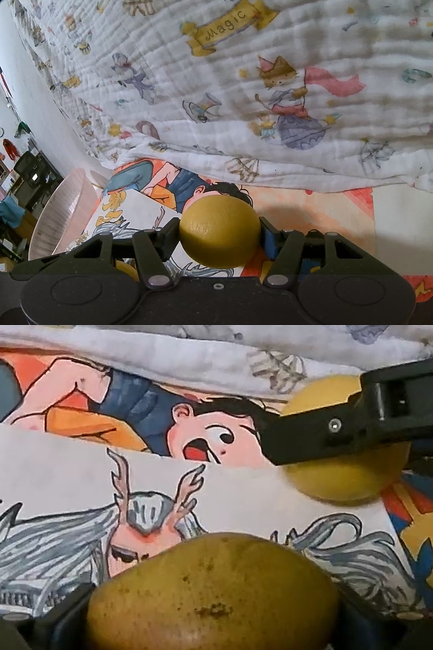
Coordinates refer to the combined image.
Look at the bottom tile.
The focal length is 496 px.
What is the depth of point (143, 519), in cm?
20.2
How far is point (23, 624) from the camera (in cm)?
10.6
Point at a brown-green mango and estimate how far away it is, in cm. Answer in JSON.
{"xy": [212, 628], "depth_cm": 11.4}
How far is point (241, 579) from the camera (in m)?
0.121
